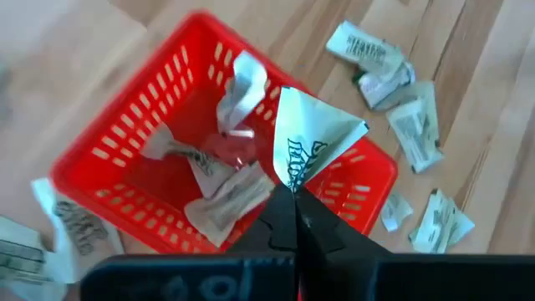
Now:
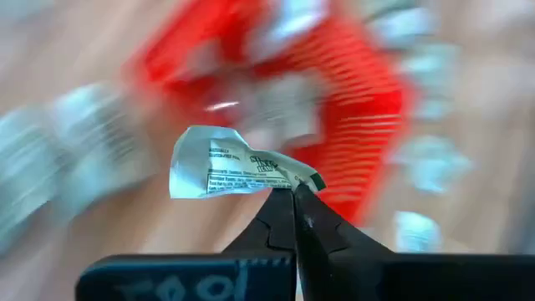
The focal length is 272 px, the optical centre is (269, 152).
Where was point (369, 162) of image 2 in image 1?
hidden
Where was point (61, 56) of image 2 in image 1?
[23, 139]
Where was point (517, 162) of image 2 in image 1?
out of view
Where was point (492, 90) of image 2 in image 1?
[516, 137]
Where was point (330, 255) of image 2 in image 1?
on the gripper
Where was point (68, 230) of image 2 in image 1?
out of view
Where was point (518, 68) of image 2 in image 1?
out of view
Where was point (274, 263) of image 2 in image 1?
on the gripper
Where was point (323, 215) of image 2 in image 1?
on the gripper
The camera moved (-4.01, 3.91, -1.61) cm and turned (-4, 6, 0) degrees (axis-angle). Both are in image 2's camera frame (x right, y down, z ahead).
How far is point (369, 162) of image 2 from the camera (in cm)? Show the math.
Match in image 1: hidden, so can't triangulate
Depth by eye ~ 18.2 cm
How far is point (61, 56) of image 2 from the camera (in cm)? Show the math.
Match in image 1: (23, 139)
Lens distortion: small
With the camera's turn undone = (23, 139) rotated by (4, -6, 0) degrees = (-36, 117)
Disparity in x = -36 - 61 = -97 px
Pixels from centre = -36 - 269 = -305 px
Depth = (focal length * move right - pixels from centre * move ahead) / disparity = (272 * (-4.01) - (-305) * (-1.61)) / (-97) = (-1090.72 - 491.05) / (-97) = -1581.77 / (-97) = 16.3 cm
